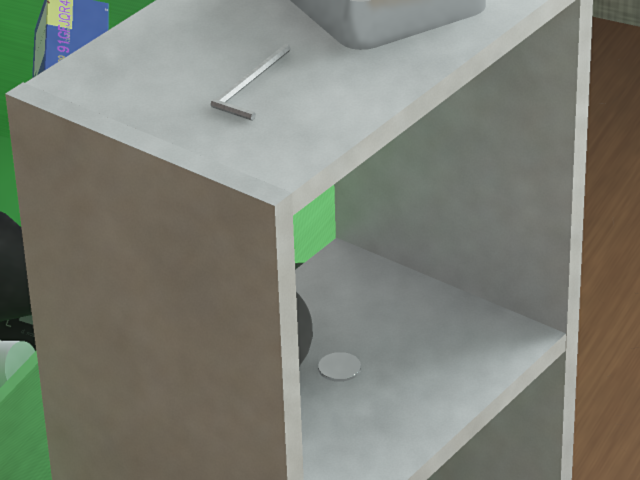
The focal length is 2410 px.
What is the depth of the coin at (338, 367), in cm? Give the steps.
Physical span ≈ 2.2 cm
Edge pixels: (318, 367), (360, 367)
Span in the image = 360 − 318 = 42 px
Distance = focal length × physical span / span in the image = 2410 × 2.2 / 42 = 126.2 cm
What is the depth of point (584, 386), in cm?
162.9
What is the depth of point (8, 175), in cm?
185.3
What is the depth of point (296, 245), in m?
1.592
